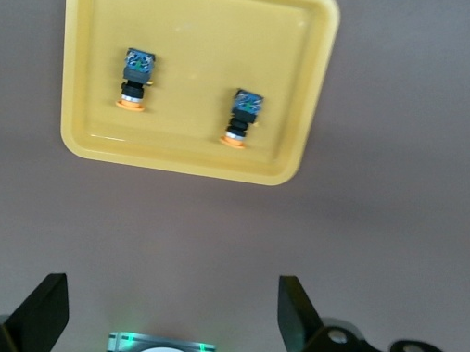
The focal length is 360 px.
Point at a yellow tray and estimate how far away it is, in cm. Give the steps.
Position in the image: (223, 31)
Edge pixels: (65, 47), (318, 93)
Apparent span = sqrt((318 - 65)^2 + (93 - 47)^2) = 257 px
Physical span: about 33.1 cm
Distance from the camera = focal length * physical span / apparent span = 360 * 33.1 / 257 = 46.4 cm
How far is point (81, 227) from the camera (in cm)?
56.6
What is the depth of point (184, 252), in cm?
58.5
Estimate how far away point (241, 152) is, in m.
0.53
